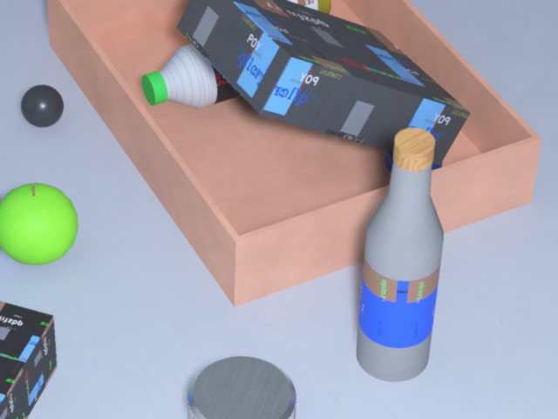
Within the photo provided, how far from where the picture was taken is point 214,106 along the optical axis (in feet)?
5.78

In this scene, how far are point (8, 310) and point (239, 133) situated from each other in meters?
0.35

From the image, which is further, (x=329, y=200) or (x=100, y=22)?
(x=100, y=22)

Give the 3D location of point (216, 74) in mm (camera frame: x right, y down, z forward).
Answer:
(-58, -124, 1722)

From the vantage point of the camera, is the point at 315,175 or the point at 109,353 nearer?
the point at 109,353

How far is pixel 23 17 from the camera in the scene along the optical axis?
1.86m

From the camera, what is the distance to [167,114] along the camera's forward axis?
1750mm

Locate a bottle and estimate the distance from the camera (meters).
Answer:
(401,267), 1.426 meters

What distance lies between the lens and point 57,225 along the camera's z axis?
1.56m

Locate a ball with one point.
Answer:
(42,106)

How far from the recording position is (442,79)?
1.75 m

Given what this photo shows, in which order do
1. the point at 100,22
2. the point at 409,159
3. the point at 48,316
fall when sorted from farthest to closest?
1. the point at 100,22
2. the point at 48,316
3. the point at 409,159

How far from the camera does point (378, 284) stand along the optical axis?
1.45 m

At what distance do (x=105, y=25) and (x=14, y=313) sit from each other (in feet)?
1.49

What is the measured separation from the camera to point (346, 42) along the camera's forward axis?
5.443 ft

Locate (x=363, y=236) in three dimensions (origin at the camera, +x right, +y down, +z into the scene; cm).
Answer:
(7.2, 2.3, 159.4)

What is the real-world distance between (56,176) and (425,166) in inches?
17.13

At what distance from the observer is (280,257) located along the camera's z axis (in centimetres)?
155.9

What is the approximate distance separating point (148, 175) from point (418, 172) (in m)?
0.36
